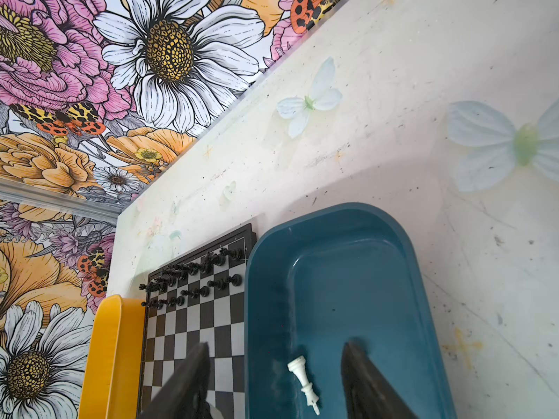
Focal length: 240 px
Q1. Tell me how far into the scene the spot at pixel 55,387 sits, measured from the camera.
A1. 59.4 cm

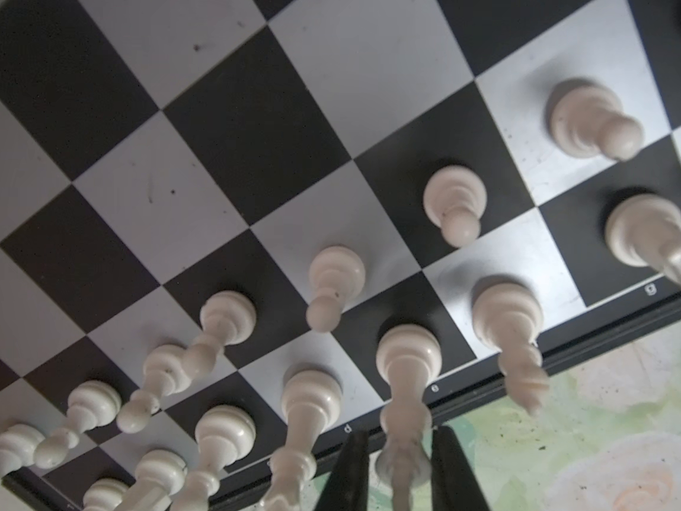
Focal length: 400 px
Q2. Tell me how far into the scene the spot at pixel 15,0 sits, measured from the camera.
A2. 10.5 cm

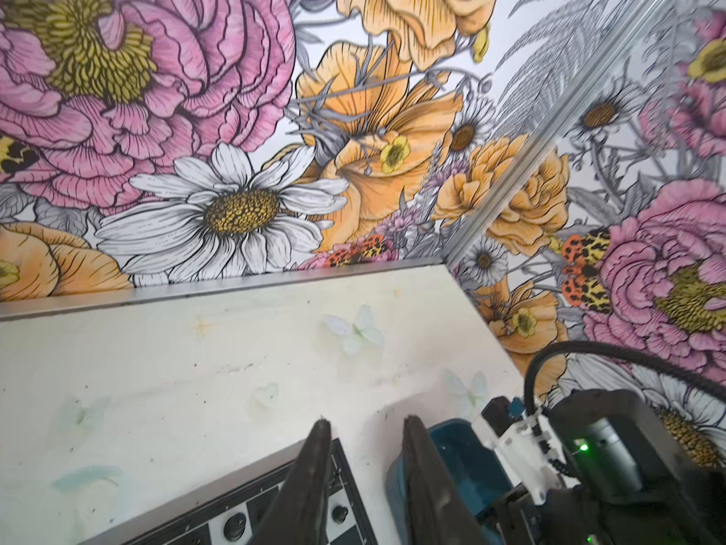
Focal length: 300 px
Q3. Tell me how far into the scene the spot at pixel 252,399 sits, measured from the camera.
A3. 42.5 cm

